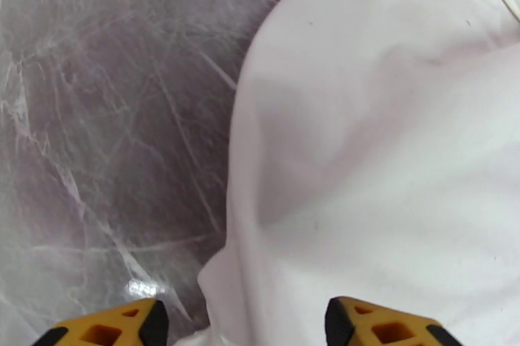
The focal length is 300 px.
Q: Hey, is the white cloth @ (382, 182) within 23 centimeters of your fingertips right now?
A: Yes.
